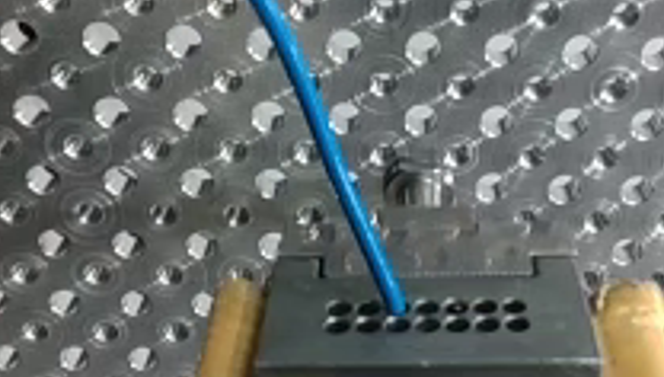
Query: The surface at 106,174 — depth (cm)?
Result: 26.5 centimetres.
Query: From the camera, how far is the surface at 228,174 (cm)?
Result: It's 26.3 centimetres away.
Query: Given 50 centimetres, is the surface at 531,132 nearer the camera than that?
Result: Yes
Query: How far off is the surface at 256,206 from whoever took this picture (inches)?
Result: Estimated at 10.5 inches.
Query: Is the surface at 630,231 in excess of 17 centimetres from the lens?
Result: Yes
